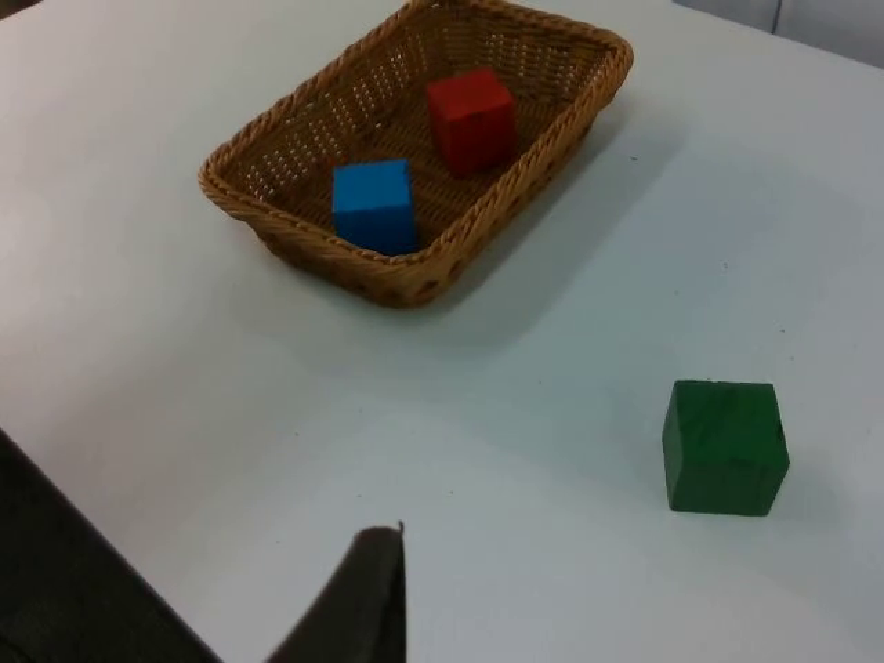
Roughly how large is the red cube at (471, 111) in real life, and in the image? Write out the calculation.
Physical size: about 6.6 cm
Opposite edges: (461, 75), (487, 167)
Size in pixels = sqrt((487 - 461)^2 + (167 - 75)^2) = 96 px
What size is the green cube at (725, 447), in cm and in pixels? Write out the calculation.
Physical size: about 6.6 cm
Opposite edges: (723, 512), (729, 382)
Size in pixels = sqrt((729 - 723)^2 + (512 - 382)^2) = 130 px
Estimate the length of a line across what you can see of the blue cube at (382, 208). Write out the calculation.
Physical size: about 4.8 cm
Opposite edges: (333, 215), (411, 205)
Size in pixels = sqrt((411 - 333)^2 + (215 - 205)^2) = 79 px
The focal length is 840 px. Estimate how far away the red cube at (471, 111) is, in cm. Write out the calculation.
Distance = focal length * physical size / size in pixels = 840 * 6.6 / 96 = 57.8 cm
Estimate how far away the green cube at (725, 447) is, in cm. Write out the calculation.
Distance = focal length * physical size / size in pixels = 840 * 6.6 / 130 = 42.6 cm
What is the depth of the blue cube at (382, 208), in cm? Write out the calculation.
Distance = focal length * physical size / size in pixels = 840 * 4.8 / 79 = 51.0 cm
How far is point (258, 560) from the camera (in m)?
0.434
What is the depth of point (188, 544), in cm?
44.3
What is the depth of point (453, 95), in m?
0.591
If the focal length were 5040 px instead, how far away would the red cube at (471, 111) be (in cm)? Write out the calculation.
Distance = focal length * physical size / size in pixels = 5040 * 6.6 / 96 = 346.5 cm
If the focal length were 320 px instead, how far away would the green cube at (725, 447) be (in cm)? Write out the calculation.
Distance = focal length * physical size / size in pixels = 320 * 6.6 / 130 = 16.2 cm
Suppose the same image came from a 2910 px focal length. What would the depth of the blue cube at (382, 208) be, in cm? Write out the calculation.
Distance = focal length * physical size / size in pixels = 2910 * 4.8 / 79 = 176.8 cm
